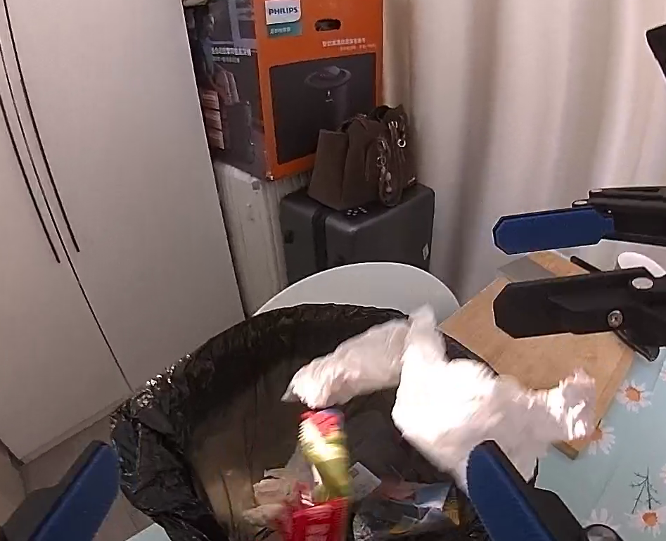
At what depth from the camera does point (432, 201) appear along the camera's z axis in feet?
4.060

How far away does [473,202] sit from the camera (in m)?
1.171

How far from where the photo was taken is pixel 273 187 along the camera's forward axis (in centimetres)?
119.7

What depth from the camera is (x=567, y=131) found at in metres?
0.877

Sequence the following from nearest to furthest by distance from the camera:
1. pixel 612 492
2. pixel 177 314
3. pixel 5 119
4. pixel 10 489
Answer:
pixel 612 492, pixel 5 119, pixel 10 489, pixel 177 314

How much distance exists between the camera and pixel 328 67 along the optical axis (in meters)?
1.062

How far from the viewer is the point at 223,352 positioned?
326 millimetres

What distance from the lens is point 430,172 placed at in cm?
124.3

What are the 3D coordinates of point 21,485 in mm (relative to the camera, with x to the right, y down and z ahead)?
(-999, 671, 999)

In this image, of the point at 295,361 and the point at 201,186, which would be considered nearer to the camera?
the point at 295,361

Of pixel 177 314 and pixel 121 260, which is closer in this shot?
pixel 121 260

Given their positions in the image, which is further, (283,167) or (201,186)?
(201,186)

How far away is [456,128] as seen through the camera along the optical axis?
1.106 metres

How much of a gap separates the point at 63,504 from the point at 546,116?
1097mm

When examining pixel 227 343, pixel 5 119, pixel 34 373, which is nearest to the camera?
pixel 227 343

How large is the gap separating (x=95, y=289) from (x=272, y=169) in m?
0.621

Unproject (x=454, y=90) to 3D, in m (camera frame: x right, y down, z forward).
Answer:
(0.328, -0.482, 1.054)

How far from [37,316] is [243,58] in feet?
2.941

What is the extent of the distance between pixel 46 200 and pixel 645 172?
146.4 cm

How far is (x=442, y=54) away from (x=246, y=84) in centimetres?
51.4

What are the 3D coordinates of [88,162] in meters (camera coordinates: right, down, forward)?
(-0.632, -0.303, 0.990)

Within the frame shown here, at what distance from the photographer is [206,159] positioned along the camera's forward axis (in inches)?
49.05

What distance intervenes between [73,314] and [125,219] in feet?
1.068
